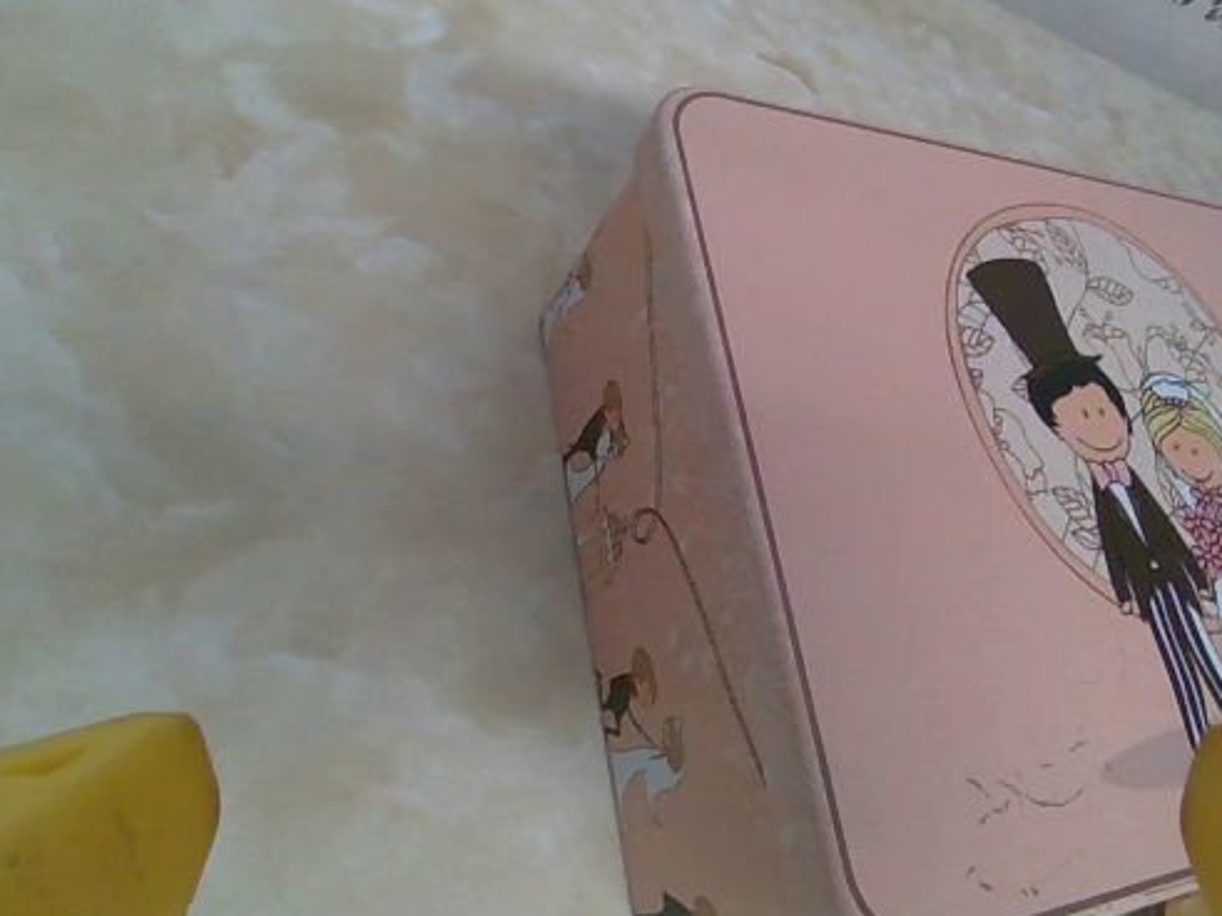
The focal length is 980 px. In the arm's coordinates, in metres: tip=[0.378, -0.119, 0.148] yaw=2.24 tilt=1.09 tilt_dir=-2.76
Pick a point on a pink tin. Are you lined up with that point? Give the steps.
Pink tin: at (991, 479)
Spot straight below the gripper: (374, 899)
Offset right in the image: about 0.093 m
Offset up in the image: about 0.077 m
Image right, in the arm's axes = (cos(yaw), sin(yaw)) = (cos(2.24), sin(2.24)) = (-0.620, 0.784)
Image up, in the arm's axes = (-sin(yaw), cos(yaw)) = (-0.784, -0.620)
Move = offset right * image right + offset up * image up = 0.093 * (-0.620, 0.784) + 0.077 * (-0.784, -0.620) = (-0.118, 0.025) m
Target = tip + move = (0.378, -0.119) + (-0.118, 0.025) = (0.260, -0.094) m
Distance to move = sqrt((-0.118)^2 + 0.025^2) = 0.121 m
Lined up (within 0.02 m)? 0.121 >= 0.02, so no
